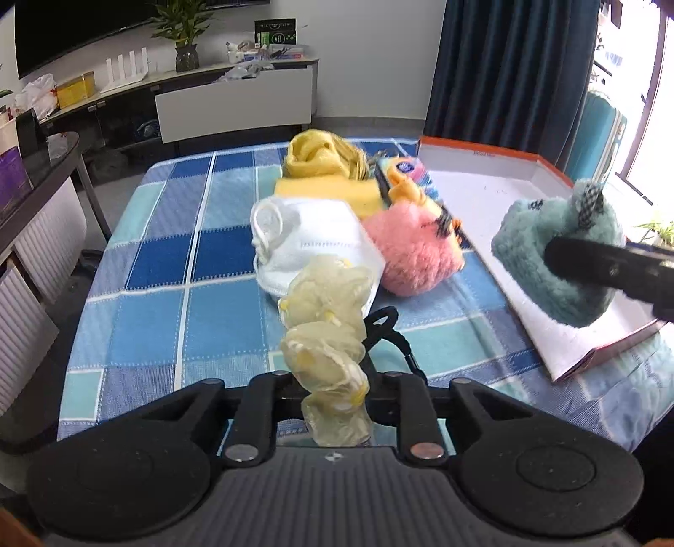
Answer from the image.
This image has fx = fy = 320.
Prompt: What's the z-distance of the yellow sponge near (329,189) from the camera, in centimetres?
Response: 28.3 cm from the camera.

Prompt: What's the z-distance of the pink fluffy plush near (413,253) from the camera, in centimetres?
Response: 19.7 cm from the camera.

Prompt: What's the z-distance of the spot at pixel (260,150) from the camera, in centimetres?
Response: 43.4 cm from the camera.

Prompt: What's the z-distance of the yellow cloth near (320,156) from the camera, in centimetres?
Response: 29.7 cm from the camera.

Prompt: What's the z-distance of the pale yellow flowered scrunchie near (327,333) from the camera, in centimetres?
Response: 11.1 cm from the camera.

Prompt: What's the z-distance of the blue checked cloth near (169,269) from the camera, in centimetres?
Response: 24.4 cm from the camera.

